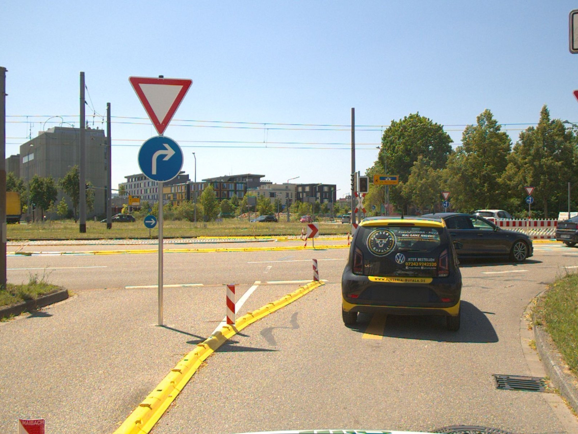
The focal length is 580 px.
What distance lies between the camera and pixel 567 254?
69.1 feet

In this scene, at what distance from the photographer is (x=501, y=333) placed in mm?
7729

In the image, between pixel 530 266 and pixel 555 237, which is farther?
pixel 555 237

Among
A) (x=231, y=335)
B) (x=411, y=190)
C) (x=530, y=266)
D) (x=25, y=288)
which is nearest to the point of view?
(x=231, y=335)

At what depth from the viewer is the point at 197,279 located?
527 inches

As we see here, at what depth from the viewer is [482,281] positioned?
13.1m

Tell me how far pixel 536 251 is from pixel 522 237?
257 inches

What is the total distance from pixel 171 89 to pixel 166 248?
1468 centimetres

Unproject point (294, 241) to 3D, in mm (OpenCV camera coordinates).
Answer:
(251, 1070, 26599)

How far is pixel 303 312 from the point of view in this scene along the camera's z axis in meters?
9.13

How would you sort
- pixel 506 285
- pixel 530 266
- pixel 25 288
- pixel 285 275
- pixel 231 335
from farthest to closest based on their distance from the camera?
1. pixel 530 266
2. pixel 285 275
3. pixel 506 285
4. pixel 25 288
5. pixel 231 335

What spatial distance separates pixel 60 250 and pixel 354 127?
89.0 feet

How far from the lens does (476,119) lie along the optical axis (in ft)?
228

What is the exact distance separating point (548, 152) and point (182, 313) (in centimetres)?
5871

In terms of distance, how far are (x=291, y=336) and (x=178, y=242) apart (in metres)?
18.4

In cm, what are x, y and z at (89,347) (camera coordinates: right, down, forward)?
(-228, 142, 680)

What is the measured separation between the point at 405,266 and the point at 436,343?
99cm

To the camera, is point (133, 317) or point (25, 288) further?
point (25, 288)

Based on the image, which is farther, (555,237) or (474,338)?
(555,237)

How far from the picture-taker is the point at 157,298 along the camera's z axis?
10481 mm

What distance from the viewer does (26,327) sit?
7.92 meters

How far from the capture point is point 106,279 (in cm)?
1343

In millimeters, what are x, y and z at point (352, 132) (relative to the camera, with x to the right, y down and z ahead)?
(4760, -6078, 43922)
